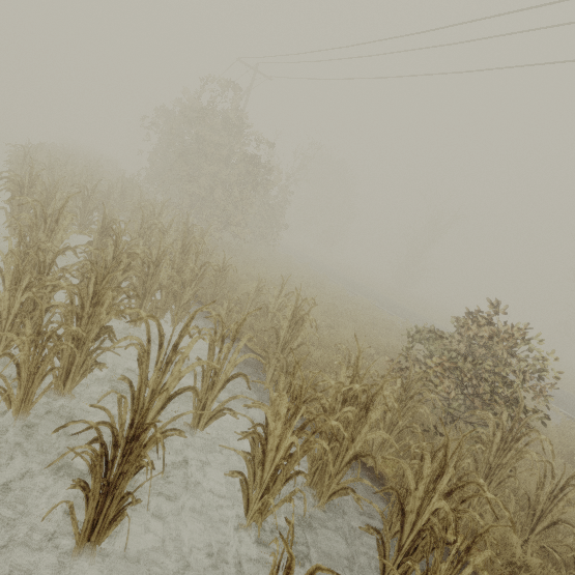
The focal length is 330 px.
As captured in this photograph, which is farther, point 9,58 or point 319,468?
point 9,58

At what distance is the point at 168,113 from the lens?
20744mm

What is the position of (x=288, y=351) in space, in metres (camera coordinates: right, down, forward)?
(0.02, 1.10, 5.84)

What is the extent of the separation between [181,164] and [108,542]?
53.5ft

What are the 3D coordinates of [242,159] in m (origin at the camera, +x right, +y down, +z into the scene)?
(-2.18, -6.32, 15.92)

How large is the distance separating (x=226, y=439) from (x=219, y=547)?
55.8 inches

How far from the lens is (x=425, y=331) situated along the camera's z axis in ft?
23.6

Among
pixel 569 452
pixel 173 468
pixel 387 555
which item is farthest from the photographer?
pixel 569 452

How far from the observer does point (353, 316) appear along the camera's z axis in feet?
42.6

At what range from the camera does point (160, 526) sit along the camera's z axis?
3187 mm

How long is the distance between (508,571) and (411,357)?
3.25 m

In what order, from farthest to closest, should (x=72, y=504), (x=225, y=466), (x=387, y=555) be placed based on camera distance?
(x=225, y=466) → (x=387, y=555) → (x=72, y=504)

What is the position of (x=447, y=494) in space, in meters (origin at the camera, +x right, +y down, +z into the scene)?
(1.42, 1.83, 3.04)

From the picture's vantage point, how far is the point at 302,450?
126 inches

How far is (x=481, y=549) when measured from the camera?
4.39 meters

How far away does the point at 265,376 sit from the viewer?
6498 mm

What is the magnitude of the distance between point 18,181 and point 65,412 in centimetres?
671

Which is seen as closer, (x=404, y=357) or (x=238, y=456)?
(x=238, y=456)

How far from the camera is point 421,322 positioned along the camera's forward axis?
66.1 ft

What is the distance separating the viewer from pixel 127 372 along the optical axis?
5.11m

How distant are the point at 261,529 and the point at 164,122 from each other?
20966 millimetres

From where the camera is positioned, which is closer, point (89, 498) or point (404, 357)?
point (89, 498)

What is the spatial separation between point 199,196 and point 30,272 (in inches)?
501
